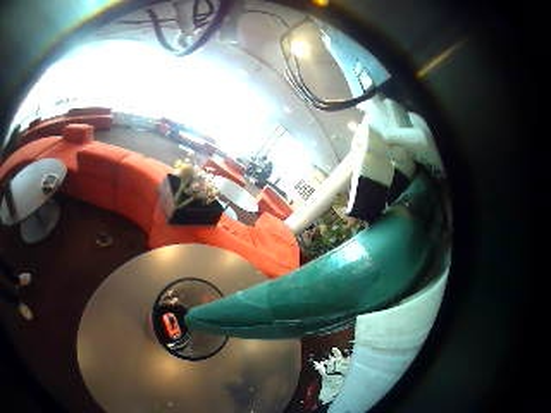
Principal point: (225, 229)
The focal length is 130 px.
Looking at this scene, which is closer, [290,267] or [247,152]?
[290,267]

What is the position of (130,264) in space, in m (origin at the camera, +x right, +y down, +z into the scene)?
(-0.303, 0.114, 0.353)

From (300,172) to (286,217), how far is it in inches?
124.76

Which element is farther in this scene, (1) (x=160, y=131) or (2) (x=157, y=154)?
(1) (x=160, y=131)

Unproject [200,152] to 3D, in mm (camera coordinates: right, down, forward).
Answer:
(-836, -2822, 4249)

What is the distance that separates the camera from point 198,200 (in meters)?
0.971

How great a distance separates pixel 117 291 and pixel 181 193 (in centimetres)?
76.3

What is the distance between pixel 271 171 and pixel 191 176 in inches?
194.84

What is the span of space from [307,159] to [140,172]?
596.7 cm

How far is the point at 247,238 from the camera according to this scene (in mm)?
1496

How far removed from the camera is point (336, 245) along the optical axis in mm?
1705

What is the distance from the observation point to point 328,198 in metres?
2.343

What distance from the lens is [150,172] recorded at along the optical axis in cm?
89.3

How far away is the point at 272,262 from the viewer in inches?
40.88

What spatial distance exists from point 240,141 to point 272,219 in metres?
3.869

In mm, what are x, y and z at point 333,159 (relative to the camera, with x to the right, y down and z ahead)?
(4538, -2908, 3842)

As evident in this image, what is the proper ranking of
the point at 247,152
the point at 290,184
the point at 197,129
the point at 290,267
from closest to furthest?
1. the point at 290,267
2. the point at 197,129
3. the point at 247,152
4. the point at 290,184

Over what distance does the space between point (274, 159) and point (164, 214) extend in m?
5.532

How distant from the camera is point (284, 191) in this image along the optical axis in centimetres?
524.5

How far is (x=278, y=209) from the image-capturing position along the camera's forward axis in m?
3.159

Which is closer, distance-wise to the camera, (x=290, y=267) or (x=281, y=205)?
(x=290, y=267)

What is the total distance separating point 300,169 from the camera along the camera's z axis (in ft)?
15.362

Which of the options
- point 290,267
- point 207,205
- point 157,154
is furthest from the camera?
point 157,154
